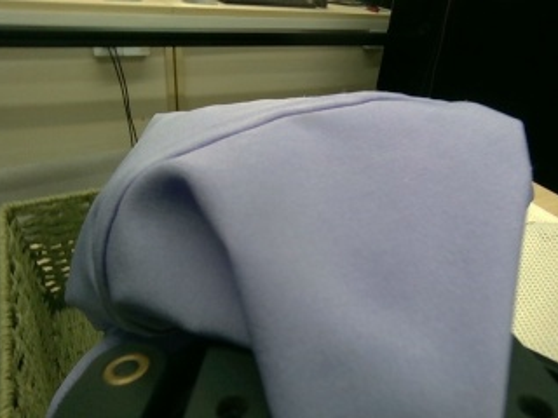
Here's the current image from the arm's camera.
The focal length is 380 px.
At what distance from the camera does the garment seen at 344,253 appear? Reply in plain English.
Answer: 6.1 centimeters from the camera.
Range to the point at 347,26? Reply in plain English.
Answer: It's about 156.5 centimeters away.
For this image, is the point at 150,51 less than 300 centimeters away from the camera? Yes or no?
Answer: Yes
